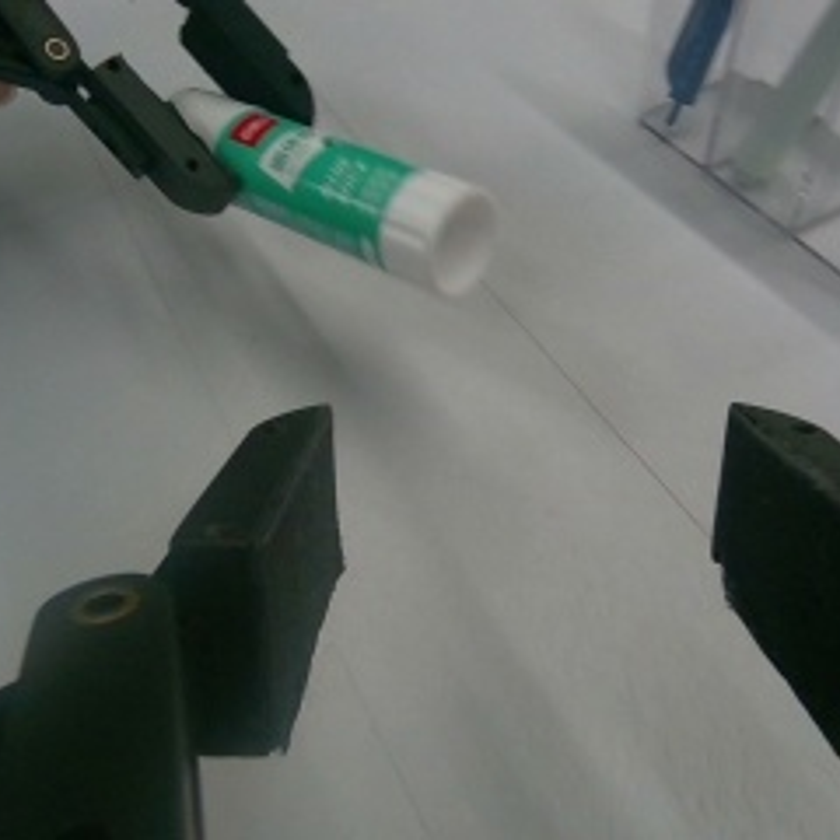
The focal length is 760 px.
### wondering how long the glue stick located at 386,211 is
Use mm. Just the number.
74

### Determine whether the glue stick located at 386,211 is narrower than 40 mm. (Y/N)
Y.

